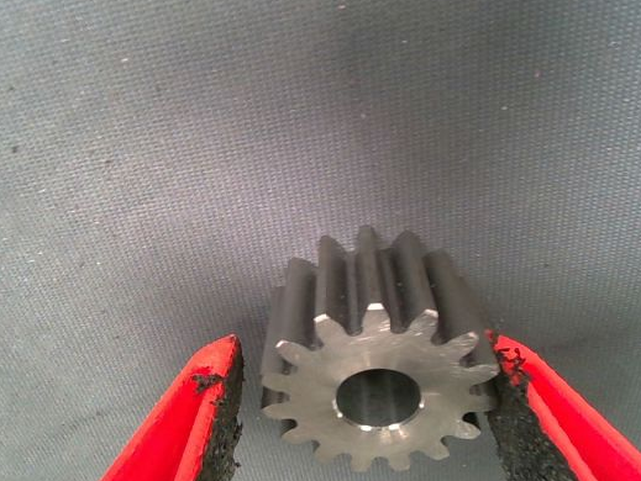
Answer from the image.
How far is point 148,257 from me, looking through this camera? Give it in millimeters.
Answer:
100 millimeters
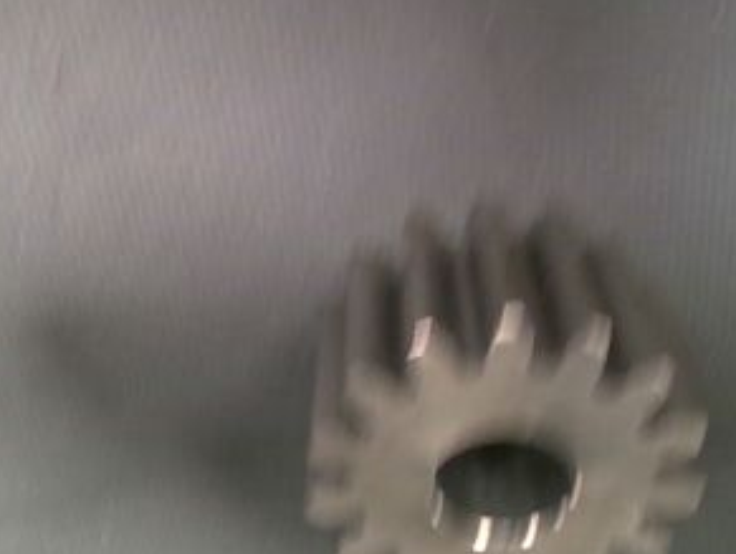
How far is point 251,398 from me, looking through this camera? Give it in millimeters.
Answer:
132 millimeters
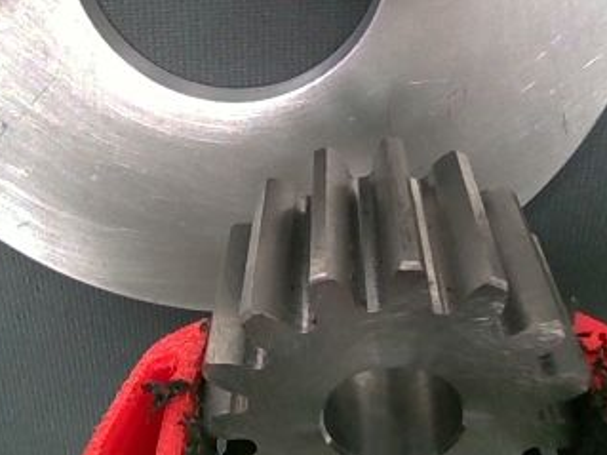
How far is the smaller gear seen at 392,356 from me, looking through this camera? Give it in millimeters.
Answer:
78 millimeters
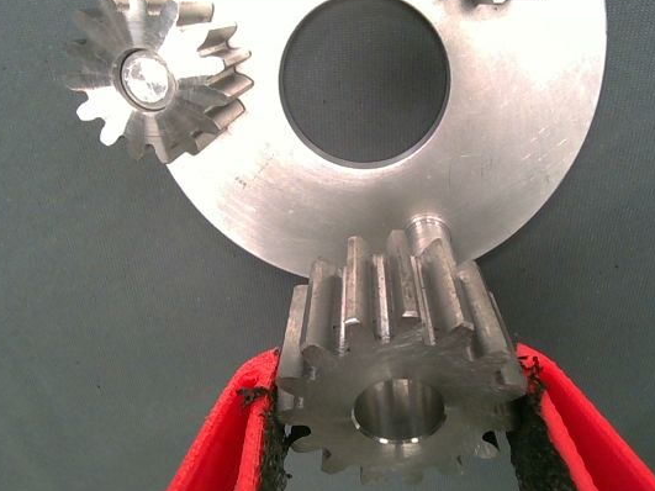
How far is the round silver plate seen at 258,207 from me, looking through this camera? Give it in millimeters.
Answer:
159 millimeters
